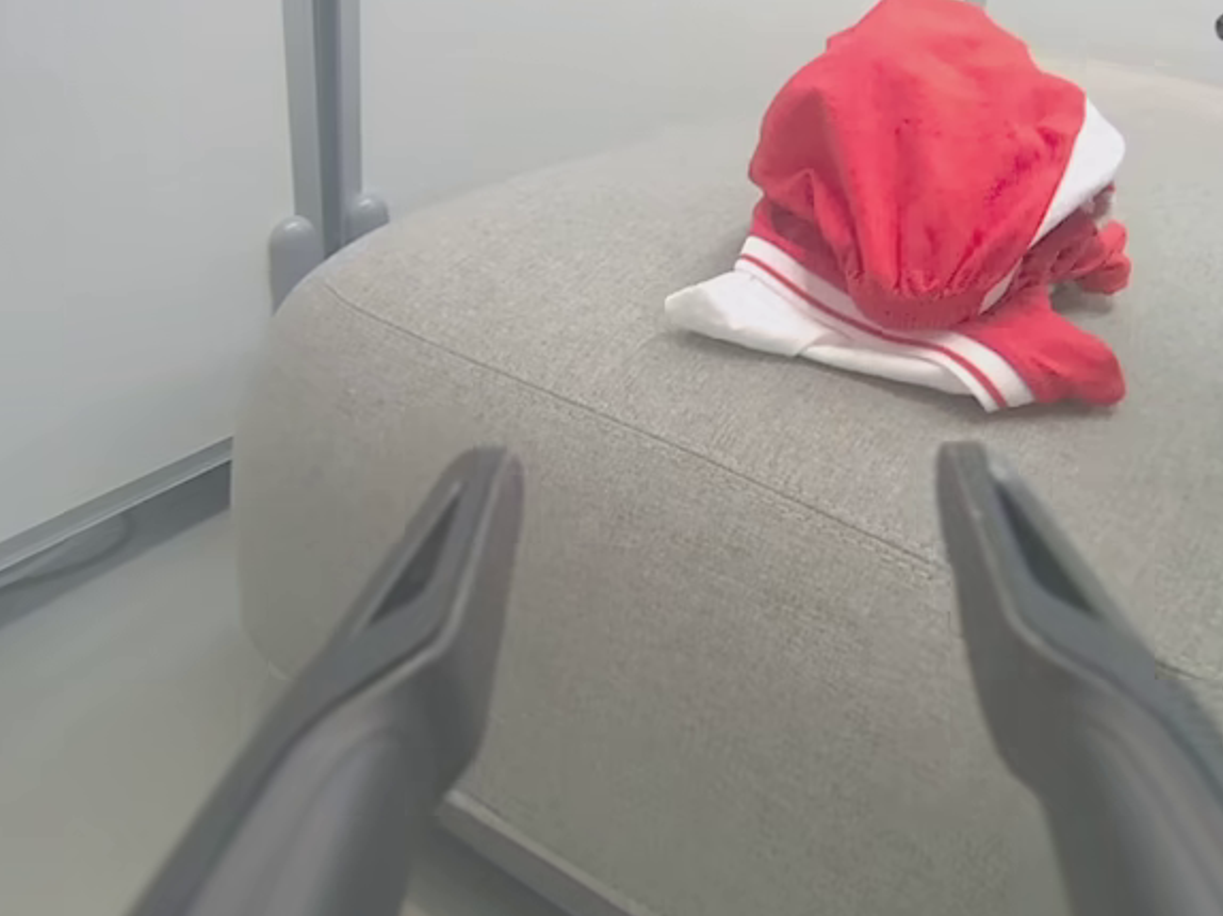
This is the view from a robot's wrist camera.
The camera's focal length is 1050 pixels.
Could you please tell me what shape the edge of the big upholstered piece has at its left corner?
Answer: Its left corner is smoothly rounded.
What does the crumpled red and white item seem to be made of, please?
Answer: Soft fabric
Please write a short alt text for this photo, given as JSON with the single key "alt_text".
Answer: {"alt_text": "A crumpled red and white cloth item resting on a grey upholstered surface, with two dark gripper fingers in the foreground"}
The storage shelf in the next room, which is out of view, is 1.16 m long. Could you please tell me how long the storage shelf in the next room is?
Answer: The storage shelf in the next room is 1.16 m long.
How wide should I open the fingers to get around the item located at (917, 167)? A rough figure will do.
Answer: about 17 centimetres
